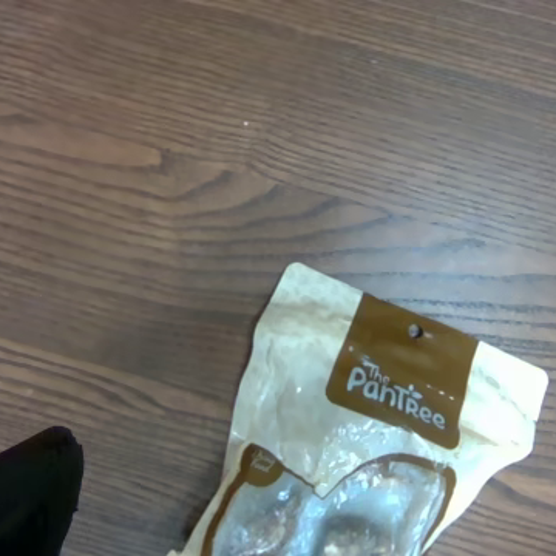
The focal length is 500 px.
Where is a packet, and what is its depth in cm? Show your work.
Pixel: (385, 416)
Edge pixels: (235, 409), (473, 499)
Size in pixels = sqrt((473 - 235)^2 + (499 - 409)^2) = 254 px
Actual size ≈ 13.8 cm
Distance from the camera = focal length * actual size / size in pixels = 500 * 13.8 / 254 = 27.2 cm
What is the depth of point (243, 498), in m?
0.271
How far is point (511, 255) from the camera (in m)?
0.286
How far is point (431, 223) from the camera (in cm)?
28.6
